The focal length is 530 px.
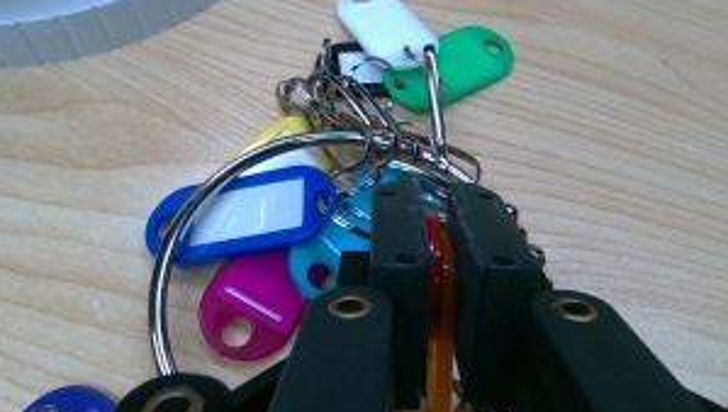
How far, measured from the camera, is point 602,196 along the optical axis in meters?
0.15

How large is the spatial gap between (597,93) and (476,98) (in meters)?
0.04

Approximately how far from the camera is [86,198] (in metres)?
0.14

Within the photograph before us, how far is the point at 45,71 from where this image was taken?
162 millimetres

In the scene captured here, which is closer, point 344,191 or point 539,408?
point 539,408

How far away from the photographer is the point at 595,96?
16.7 cm

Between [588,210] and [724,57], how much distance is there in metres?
0.09

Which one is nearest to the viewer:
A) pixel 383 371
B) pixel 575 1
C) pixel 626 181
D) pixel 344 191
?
pixel 383 371

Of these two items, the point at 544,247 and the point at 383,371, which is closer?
the point at 383,371

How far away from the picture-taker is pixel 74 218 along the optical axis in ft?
0.45

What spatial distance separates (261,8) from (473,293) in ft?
0.46

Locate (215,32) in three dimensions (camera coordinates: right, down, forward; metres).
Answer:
(-0.048, -0.056, 0.173)

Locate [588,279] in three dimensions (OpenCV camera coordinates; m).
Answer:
(0.058, 0.019, 0.134)

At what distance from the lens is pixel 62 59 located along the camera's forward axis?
0.536 feet

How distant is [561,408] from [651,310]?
8.6cm

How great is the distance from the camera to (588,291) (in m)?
0.13

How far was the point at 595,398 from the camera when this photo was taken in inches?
2.12

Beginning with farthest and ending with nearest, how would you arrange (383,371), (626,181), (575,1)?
(575,1) > (626,181) > (383,371)

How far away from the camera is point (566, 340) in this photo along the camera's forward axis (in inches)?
2.49

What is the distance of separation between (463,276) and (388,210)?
1.9 centimetres

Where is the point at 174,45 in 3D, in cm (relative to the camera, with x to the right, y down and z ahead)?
(-6.0, -5.1, 17.0)

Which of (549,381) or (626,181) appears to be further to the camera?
(626,181)

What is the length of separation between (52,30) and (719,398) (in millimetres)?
200
